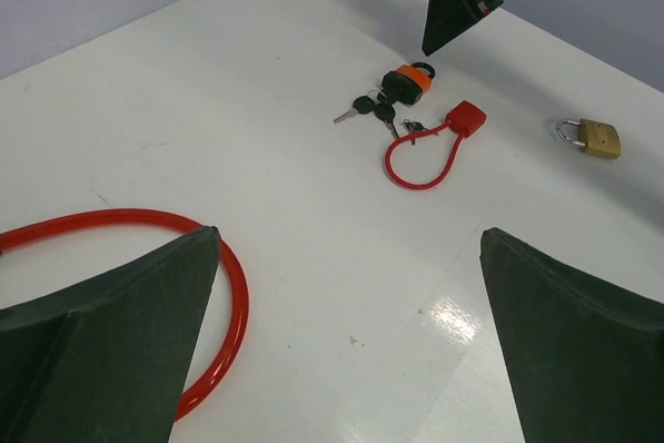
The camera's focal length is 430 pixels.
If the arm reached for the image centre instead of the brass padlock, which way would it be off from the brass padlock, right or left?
left
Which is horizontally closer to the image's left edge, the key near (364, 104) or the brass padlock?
the key
